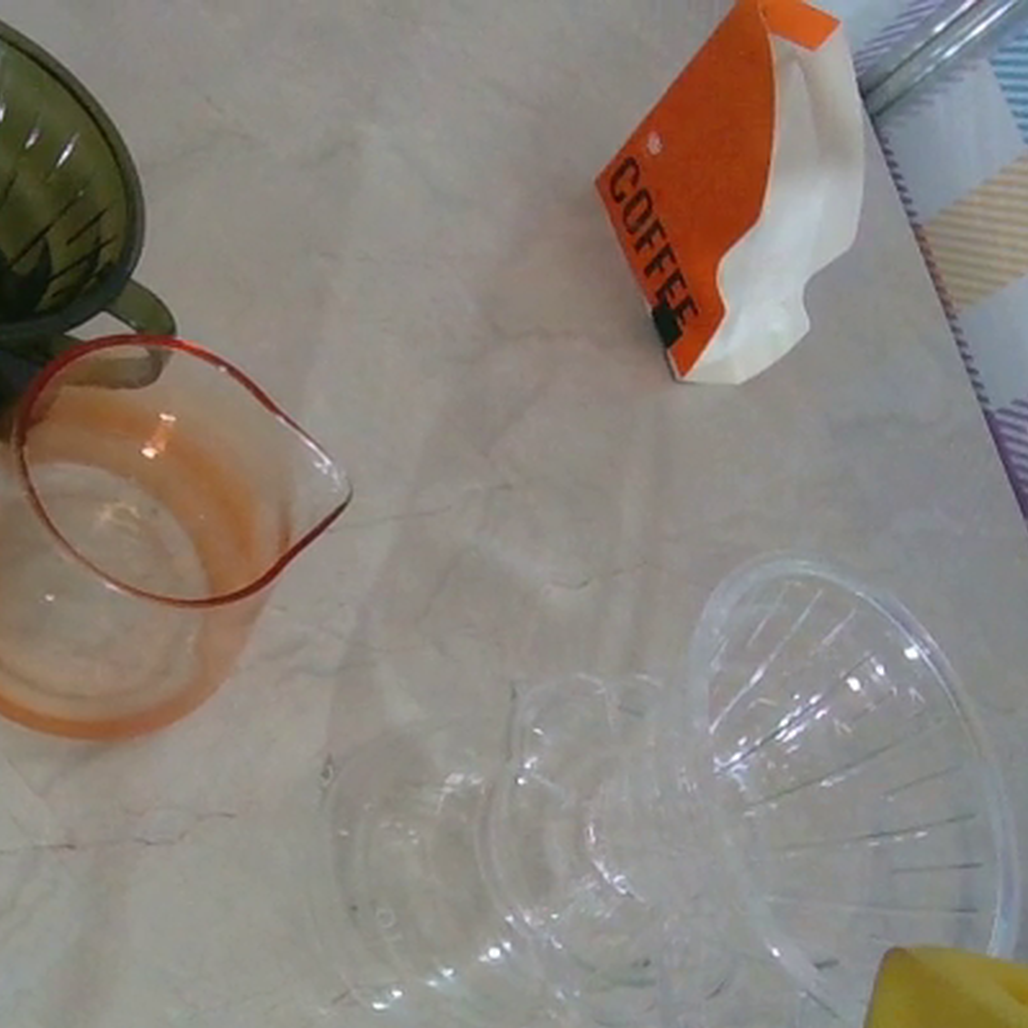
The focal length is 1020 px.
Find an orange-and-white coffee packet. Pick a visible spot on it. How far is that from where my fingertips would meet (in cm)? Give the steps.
Where the fingertips would meet: pixel (413, 1004), depth ≈ 9.3 cm
Orange-and-white coffee packet: pixel (732, 194), depth ≈ 47.2 cm
Forward = object depth - fingertip depth = 47.2 - 9.3 = 37.9 cm
Right of the fingertips ≈ 15.3 cm
Down from the fingertips ≈ -23.6 cm
Distance = √(forward² + right² + down²) = √(37.9² + 15.3² + (-23.6)²) = 47.2 cm
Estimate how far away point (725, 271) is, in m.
0.485
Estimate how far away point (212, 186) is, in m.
0.403
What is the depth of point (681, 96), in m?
0.490
